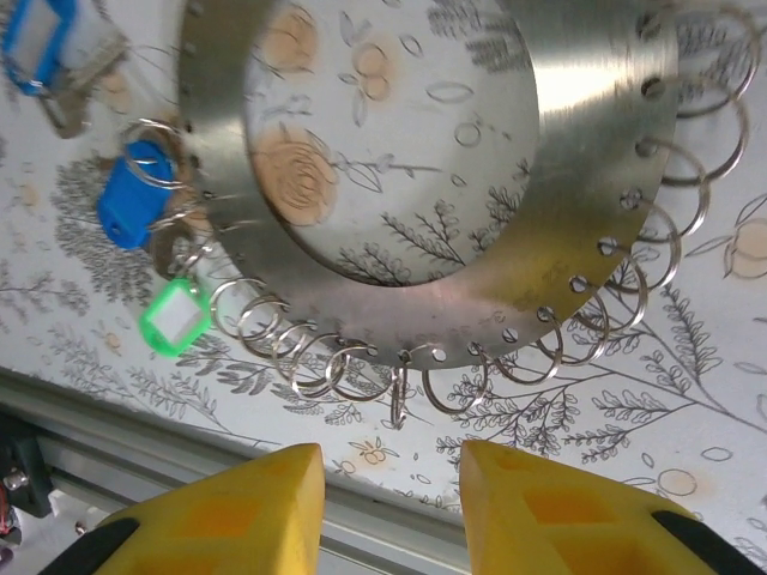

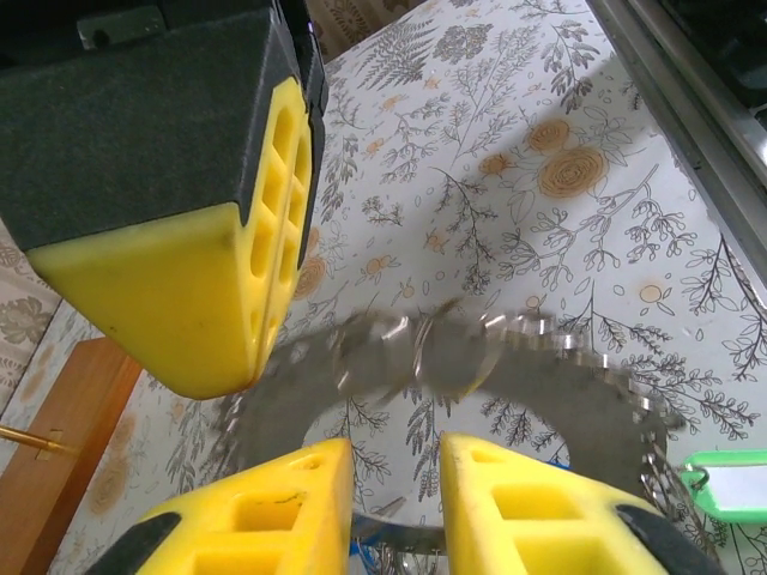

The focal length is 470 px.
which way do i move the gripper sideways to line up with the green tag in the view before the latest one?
left
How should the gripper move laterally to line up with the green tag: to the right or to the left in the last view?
right
